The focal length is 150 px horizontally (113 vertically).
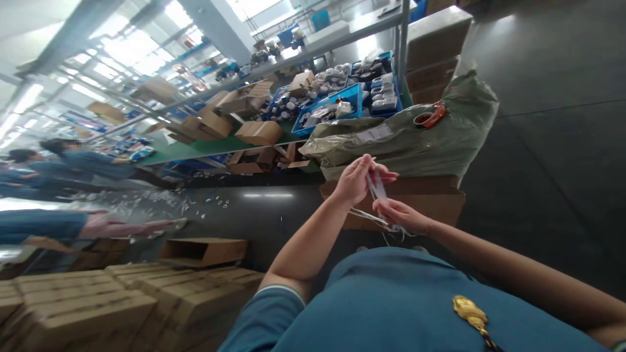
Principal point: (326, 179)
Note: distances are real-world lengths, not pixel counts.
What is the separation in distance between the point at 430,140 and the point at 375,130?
291mm

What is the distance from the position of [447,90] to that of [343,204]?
3.115 ft

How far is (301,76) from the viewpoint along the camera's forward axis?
1495 millimetres

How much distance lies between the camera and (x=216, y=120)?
5.890 feet

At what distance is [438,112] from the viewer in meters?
0.719

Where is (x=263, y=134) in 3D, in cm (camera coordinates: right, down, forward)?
(-52.8, -49.5, 126.6)

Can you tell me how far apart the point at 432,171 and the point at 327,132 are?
2.449 ft

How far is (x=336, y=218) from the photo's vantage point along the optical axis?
310 mm

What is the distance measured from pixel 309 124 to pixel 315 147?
19.10 inches

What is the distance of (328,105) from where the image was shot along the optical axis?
113.6 centimetres

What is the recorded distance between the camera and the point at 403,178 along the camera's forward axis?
105.3 cm

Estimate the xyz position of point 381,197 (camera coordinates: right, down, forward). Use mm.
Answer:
(122, 55, 339)

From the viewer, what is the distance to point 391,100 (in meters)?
0.973

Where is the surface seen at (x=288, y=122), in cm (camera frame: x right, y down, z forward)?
(-37.9, -74.0, 148.7)

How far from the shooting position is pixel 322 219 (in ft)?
0.989

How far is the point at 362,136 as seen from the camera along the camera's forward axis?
0.888 metres
